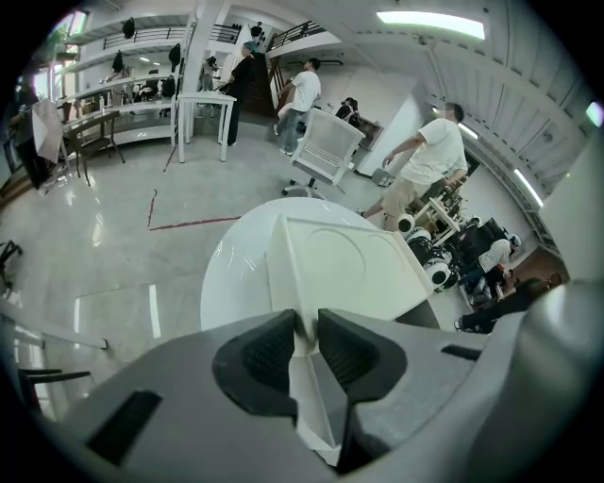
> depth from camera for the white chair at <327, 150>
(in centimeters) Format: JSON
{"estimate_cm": 112.8}
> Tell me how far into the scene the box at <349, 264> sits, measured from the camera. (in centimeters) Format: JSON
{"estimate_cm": 14.2}
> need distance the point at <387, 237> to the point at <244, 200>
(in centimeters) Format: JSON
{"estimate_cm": 135.1}
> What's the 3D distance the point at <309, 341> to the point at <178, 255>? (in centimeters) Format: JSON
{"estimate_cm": 108.5}
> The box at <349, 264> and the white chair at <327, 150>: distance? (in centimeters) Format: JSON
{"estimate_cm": 129.0}
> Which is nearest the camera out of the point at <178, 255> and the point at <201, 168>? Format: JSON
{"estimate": "point at <178, 255>"}
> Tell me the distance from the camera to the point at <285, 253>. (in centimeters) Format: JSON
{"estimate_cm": 12.9}
